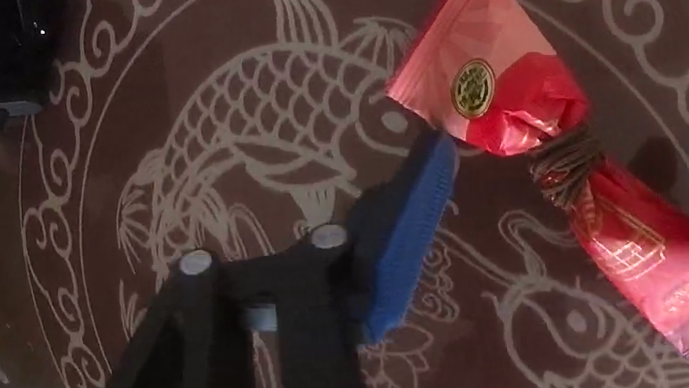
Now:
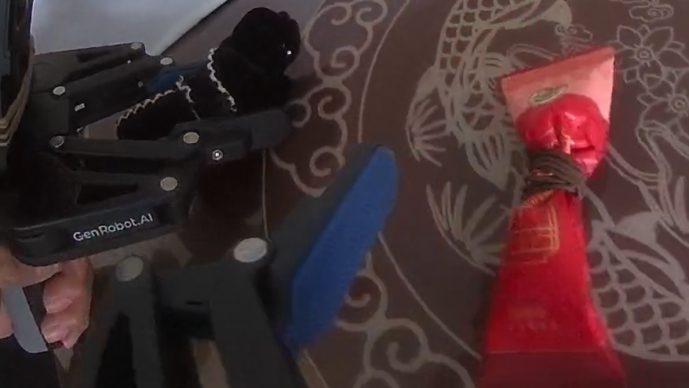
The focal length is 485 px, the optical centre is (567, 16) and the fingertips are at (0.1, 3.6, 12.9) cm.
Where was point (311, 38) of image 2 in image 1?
out of view
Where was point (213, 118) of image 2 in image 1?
out of view
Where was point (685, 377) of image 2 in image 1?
out of view
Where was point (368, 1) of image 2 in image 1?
out of view
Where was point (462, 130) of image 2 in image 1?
[158, 257]
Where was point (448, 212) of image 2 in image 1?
[130, 318]
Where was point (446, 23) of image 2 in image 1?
[196, 94]
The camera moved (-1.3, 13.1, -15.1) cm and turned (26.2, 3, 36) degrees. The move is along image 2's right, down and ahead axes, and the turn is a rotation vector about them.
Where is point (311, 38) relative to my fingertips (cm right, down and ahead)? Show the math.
In image 1: out of view, so can't triangulate
Depth ≈ 23.2 cm
Right of the camera ≈ -13.7 cm
Down from the camera ≈ 1.2 cm
Offset = (right, down, depth) - fingertips = (-13.7, 1.2, 23.2) - (0.1, 3.6, 12.9) = (-13.8, -2.4, 10.3) cm
Between the fingers? no
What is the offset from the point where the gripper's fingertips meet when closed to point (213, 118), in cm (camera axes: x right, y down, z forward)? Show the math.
In image 1: out of view, so can't triangulate
Depth ≈ 15.8 cm
Right of the camera ≈ -14.7 cm
Down from the camera ≈ 4.2 cm
Offset = (right, down, depth) - fingertips = (-14.7, 4.2, 15.8) - (0.1, 3.6, 12.9) = (-14.8, 0.6, 2.9) cm
Between the fingers? no
